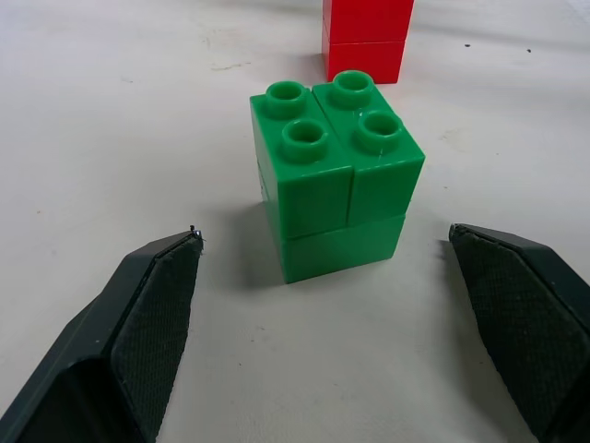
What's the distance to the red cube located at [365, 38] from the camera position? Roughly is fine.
14cm.
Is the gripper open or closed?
The gripper is open.
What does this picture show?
A stack of green toy building bricks stands on a whitish surface between two dark gripper fingers, with a red stack behind it.
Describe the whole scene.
Green plastic building bricks are stacked on a pale, slightly marked surface, with round hollow studs on top. Dark gripper fingers with textured inner faces reach in from the lower left and right. Behind the green stack is a red one, partly cut off by the top edge of the photo.
